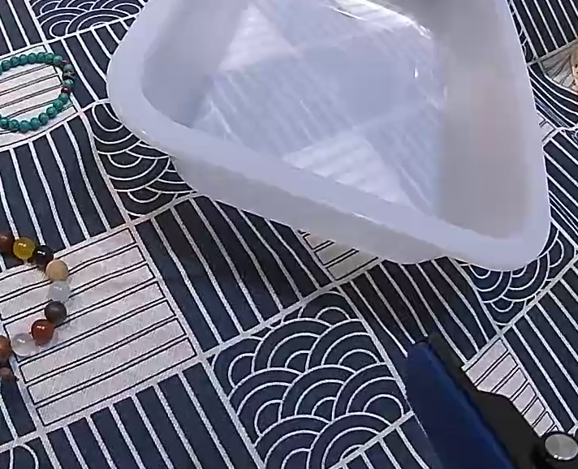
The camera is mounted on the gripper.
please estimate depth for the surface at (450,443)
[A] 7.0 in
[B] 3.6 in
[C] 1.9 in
B
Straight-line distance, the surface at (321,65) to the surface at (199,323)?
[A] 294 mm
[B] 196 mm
B
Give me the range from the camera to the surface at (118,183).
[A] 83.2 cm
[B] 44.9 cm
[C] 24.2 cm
C
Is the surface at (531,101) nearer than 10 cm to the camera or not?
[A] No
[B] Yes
A
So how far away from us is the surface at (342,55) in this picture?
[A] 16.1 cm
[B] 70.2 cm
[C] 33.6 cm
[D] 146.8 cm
C
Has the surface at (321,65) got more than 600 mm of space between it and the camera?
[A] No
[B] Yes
A
